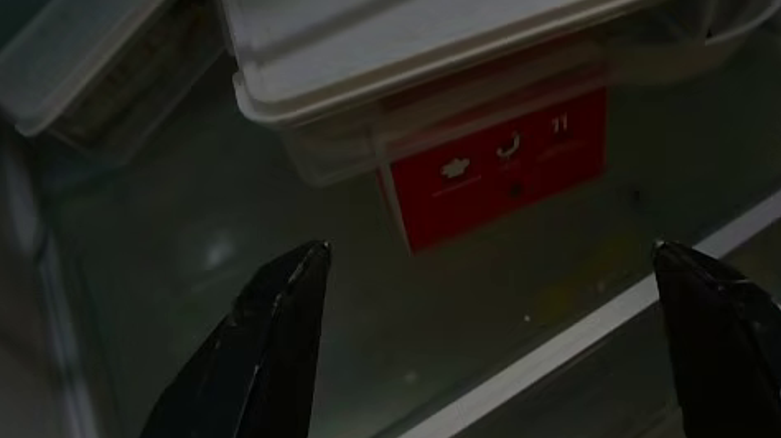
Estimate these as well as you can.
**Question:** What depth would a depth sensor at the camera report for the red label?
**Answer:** 0.313 meters

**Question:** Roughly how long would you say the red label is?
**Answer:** 0.109 meters

